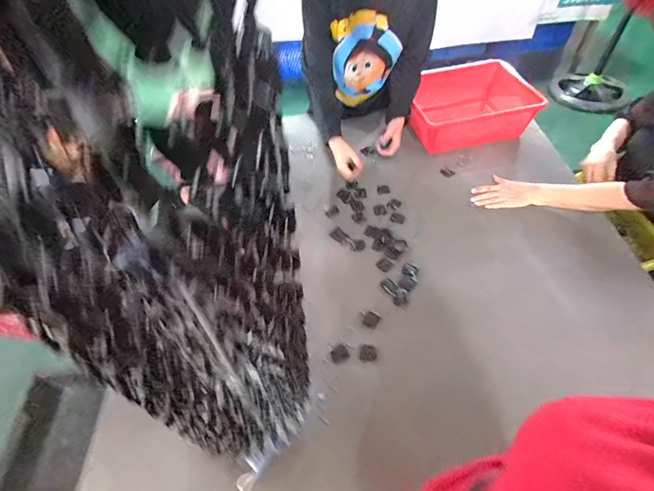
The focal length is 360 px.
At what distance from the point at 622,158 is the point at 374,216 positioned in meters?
0.830

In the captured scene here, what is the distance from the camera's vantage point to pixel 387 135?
1129 millimetres

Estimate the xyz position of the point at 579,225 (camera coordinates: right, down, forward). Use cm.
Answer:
(68.6, -5.4, 98.6)

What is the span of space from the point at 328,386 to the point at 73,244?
2.031ft

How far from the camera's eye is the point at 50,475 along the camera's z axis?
82.4 cm

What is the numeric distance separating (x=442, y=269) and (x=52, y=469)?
1.021 metres

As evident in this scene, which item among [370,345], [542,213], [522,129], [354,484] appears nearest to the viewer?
[354,484]

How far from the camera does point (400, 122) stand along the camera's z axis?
112.1cm

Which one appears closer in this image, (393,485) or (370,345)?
(393,485)

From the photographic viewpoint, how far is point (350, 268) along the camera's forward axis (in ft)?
3.104

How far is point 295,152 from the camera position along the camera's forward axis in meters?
1.241

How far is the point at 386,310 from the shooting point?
85.6 centimetres

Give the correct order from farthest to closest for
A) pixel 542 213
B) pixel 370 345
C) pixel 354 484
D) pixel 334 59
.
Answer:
pixel 334 59
pixel 542 213
pixel 370 345
pixel 354 484

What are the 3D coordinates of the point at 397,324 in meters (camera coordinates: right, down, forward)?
(0.163, 0.184, 0.846)

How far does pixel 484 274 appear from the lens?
887 mm

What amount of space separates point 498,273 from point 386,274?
273mm

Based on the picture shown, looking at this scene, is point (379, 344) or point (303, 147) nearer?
point (379, 344)

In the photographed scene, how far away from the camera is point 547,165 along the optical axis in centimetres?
116.4

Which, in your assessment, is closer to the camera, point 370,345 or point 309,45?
point 370,345

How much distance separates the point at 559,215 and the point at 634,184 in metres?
0.175

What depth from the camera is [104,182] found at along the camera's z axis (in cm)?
22.8

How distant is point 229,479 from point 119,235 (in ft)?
1.923

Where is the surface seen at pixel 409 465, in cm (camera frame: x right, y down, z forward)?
(15.8, 41.9, 69.4)
